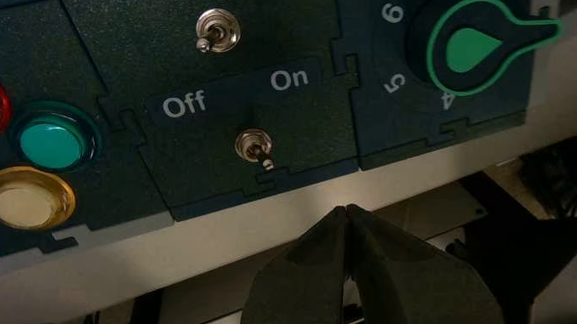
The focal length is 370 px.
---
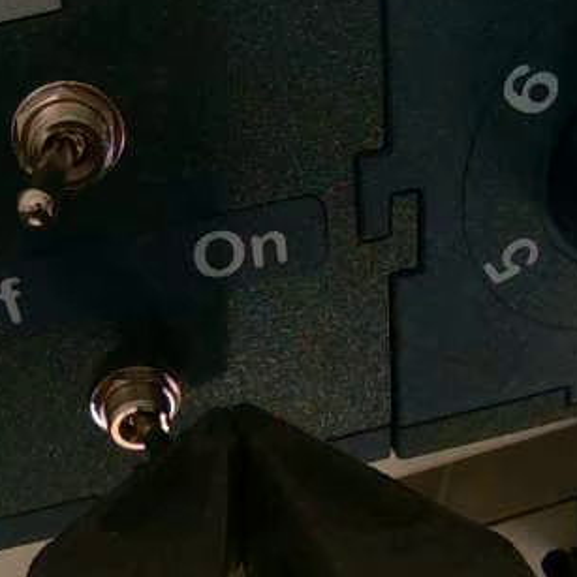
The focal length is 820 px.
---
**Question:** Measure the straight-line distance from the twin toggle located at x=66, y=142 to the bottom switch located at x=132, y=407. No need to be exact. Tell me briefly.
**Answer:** approx 5 centimeters

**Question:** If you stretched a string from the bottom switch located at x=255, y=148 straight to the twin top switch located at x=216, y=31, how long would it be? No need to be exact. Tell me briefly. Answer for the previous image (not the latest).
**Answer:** Around 5 centimeters.

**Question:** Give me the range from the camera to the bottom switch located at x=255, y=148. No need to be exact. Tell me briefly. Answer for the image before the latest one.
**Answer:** Roughly 17 centimeters from the viewpoint.

